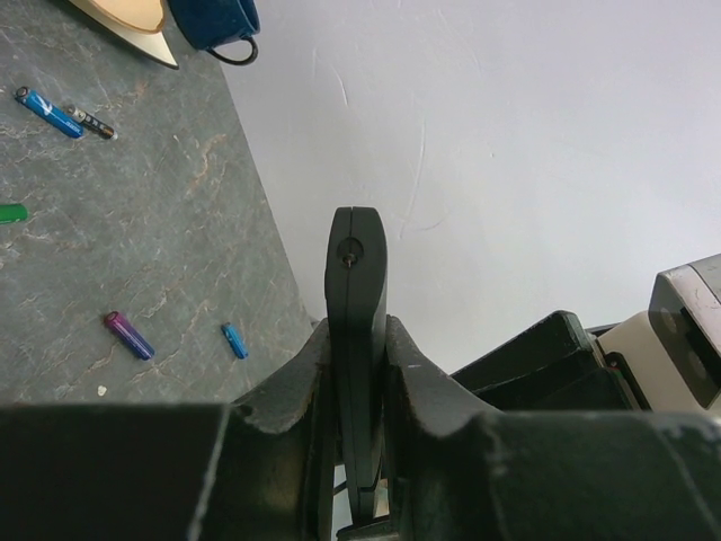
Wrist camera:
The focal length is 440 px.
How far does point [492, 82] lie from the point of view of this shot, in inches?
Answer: 27.1 in
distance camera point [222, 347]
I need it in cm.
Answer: 44.2 cm
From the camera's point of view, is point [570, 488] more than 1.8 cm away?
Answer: Yes
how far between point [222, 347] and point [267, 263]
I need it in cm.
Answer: 21.0 cm
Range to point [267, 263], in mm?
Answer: 632 mm
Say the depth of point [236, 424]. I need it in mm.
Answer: 40 mm
